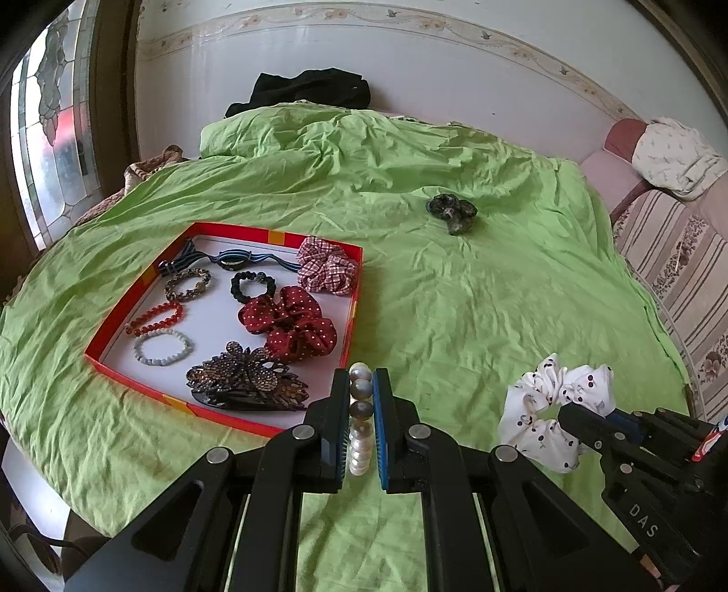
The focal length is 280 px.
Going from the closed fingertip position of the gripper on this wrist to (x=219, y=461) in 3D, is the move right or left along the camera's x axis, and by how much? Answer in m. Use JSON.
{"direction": "left", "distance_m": 0.037}

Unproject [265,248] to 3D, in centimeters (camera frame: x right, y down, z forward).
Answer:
(-13.9, -7.9, 37.9)

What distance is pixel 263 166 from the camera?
1.699 feet

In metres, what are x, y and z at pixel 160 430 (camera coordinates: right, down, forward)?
(-0.172, 0.108, 0.176)

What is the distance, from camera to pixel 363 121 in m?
0.56

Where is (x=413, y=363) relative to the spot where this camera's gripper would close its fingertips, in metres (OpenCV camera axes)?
(0.054, 0.026, 0.153)

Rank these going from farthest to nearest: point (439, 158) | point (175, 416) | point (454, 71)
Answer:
point (454, 71) > point (439, 158) > point (175, 416)

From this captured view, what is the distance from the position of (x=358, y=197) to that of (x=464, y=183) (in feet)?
0.82

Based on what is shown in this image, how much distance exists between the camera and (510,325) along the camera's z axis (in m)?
0.35

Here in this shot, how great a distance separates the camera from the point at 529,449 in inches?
5.49

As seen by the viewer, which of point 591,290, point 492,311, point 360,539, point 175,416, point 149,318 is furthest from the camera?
point 591,290

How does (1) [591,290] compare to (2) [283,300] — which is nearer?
(2) [283,300]

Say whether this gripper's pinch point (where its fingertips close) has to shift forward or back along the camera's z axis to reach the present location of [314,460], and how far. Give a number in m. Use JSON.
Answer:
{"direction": "back", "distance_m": 0.061}

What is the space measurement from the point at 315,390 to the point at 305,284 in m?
0.14

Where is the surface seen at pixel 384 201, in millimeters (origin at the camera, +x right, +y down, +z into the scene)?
(45, -208, 538)

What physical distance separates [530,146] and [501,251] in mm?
604

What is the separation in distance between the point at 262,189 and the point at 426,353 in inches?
18.08

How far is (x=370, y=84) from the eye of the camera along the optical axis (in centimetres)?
68.4

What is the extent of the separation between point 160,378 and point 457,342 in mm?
323

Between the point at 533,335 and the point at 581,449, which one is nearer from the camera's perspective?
the point at 581,449

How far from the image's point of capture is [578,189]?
1.646 ft

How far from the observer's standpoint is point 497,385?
274 mm

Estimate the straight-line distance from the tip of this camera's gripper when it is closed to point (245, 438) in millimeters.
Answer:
135

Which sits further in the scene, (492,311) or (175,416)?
(492,311)

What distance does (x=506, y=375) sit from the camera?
0.29 m

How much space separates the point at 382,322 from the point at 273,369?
0.14 meters

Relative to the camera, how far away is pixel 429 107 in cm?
71.6
